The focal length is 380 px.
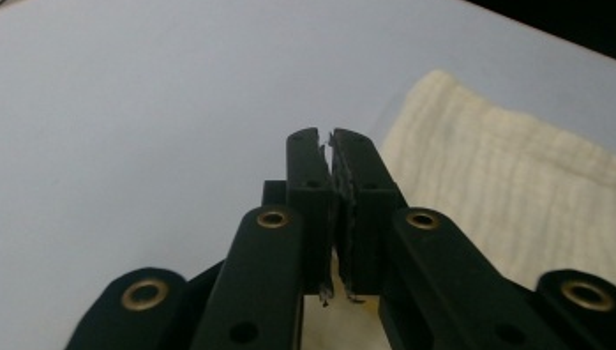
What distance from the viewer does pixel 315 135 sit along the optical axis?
11.9 centimetres

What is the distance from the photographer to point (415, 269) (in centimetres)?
6.7

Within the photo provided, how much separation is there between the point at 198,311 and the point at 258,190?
0.112 metres

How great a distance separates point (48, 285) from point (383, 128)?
6.60 inches

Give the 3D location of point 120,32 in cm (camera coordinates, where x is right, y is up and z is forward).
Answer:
(-12.0, 9.1, 24.1)

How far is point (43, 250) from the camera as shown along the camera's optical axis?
0.515ft

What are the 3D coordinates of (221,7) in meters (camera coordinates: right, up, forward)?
(-0.059, 0.115, 0.260)

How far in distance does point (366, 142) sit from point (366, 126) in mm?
97

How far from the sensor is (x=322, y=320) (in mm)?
143

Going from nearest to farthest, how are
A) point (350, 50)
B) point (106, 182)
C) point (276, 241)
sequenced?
point (276, 241) → point (106, 182) → point (350, 50)

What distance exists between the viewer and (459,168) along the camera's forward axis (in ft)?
0.622

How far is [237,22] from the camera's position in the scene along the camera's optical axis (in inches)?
9.91

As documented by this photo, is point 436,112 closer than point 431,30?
Yes

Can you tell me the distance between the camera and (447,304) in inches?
2.25

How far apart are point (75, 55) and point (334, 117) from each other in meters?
0.161

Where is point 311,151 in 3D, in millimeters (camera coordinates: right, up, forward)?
(1, 6, 103)

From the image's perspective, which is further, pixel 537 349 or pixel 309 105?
pixel 309 105

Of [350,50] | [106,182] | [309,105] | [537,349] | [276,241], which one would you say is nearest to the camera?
[537,349]

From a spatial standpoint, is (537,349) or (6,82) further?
(6,82)

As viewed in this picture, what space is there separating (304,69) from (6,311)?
0.596 ft

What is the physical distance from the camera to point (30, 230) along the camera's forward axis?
0.530 ft

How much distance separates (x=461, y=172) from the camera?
0.188 metres
